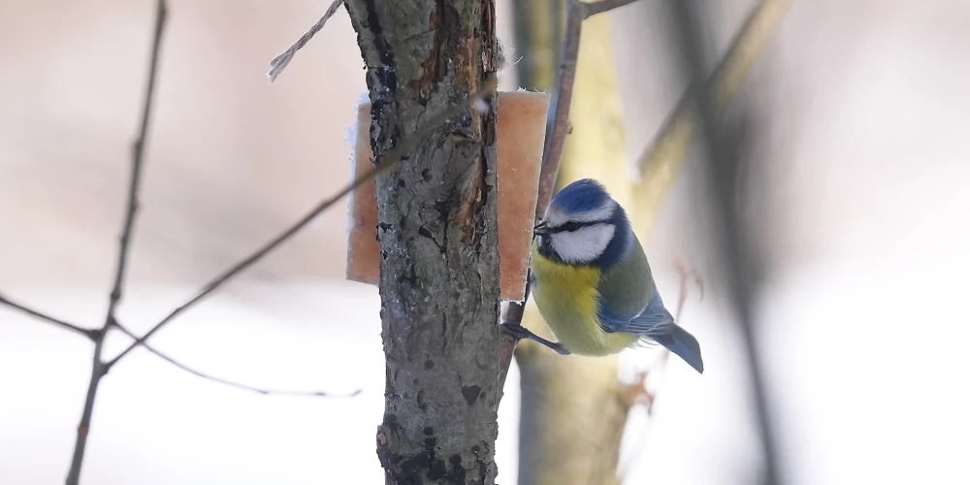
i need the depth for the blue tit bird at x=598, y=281 16.6 in.
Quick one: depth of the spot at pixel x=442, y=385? 8.8 in.
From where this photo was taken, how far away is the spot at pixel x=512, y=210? 10.8 in.
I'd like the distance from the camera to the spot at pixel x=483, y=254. 8.7 in.
